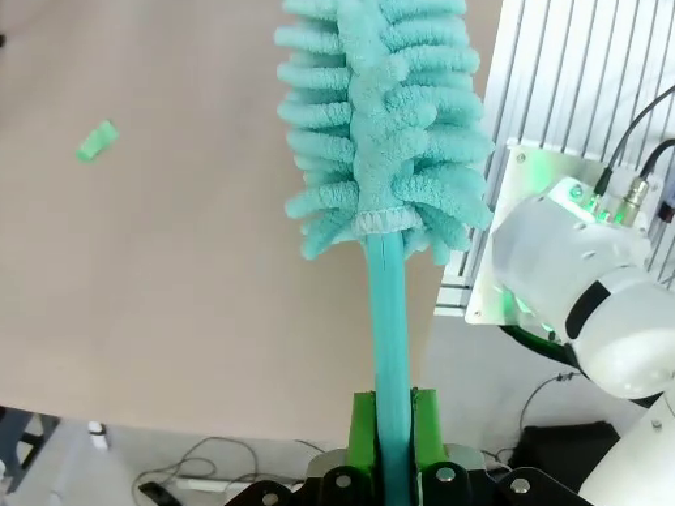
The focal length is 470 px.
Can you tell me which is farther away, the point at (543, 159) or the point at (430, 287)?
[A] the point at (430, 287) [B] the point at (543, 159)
[B] the point at (543, 159)

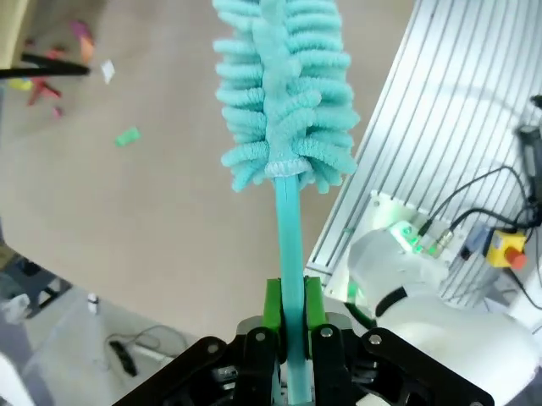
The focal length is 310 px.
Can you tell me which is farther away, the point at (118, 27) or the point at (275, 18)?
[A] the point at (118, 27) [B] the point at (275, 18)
[A] the point at (118, 27)

